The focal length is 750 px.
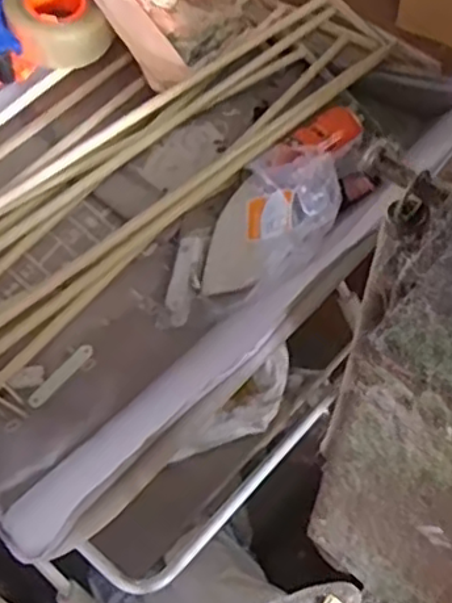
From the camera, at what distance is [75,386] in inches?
33.14

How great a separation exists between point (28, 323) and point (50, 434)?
130mm

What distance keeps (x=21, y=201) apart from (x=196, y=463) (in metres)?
0.655

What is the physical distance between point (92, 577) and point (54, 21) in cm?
93.7

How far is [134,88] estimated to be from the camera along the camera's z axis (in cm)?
105.5

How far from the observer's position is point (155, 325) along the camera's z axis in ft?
2.850

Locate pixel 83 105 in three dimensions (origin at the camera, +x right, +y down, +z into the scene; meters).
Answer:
(-0.197, -0.271, 1.054)

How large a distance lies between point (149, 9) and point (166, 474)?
0.824 metres

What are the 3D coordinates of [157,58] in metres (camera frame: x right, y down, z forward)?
(-0.088, -0.313, 0.974)

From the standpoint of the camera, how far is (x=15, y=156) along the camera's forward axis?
1016 mm

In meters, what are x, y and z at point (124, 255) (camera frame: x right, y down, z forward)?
(-0.119, -0.054, 0.891)

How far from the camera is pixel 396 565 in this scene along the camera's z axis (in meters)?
0.192

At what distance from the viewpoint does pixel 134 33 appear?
3.159 ft

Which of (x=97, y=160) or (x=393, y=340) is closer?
(x=393, y=340)

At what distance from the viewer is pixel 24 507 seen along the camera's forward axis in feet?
2.412

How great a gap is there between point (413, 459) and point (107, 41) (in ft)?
3.174

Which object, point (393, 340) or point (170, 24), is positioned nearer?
point (393, 340)

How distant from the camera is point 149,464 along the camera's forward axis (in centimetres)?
62.2

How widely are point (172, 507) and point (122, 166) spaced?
2.253 ft

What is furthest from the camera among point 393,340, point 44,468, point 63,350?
point 63,350

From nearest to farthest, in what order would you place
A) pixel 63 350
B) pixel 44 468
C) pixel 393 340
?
1. pixel 393 340
2. pixel 44 468
3. pixel 63 350

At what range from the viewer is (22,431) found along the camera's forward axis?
81.3 centimetres
